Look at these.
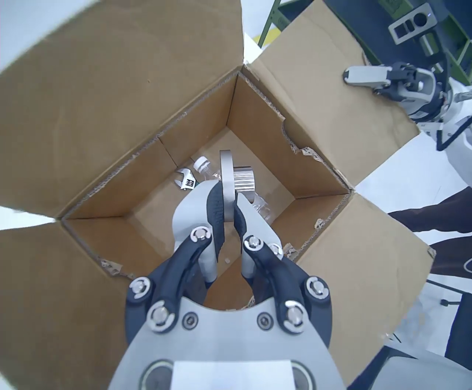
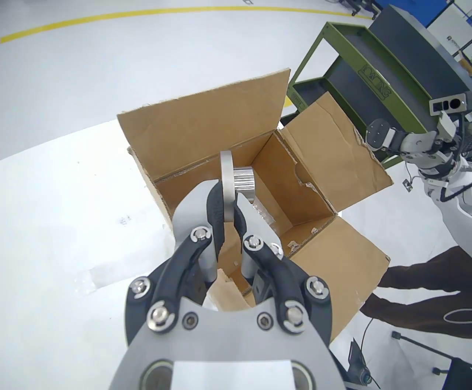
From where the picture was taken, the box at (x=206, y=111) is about 0.268 metres away.
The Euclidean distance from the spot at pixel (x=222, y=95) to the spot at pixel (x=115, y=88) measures 1.421 metres.
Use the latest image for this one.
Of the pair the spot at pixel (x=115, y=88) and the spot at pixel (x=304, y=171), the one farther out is the spot at pixel (x=115, y=88).
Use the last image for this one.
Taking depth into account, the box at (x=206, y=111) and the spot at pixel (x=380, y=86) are 0.807 metres apart.
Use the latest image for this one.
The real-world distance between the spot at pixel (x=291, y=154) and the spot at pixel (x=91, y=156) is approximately 0.499 metres.
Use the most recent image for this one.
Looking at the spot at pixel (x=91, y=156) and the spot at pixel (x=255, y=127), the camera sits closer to the spot at pixel (x=255, y=127).
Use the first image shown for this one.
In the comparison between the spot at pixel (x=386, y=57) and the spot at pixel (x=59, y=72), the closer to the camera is the spot at pixel (x=59, y=72).
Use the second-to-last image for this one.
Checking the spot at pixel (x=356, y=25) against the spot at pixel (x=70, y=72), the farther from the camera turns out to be the spot at pixel (x=356, y=25).
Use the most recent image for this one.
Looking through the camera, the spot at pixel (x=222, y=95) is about 0.267 metres away.
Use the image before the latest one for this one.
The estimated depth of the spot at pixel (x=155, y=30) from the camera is 0.159 metres.
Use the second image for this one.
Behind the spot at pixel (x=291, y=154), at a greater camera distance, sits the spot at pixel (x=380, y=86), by 0.248 metres.
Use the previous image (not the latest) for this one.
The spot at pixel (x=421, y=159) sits 1.449 metres from the camera.
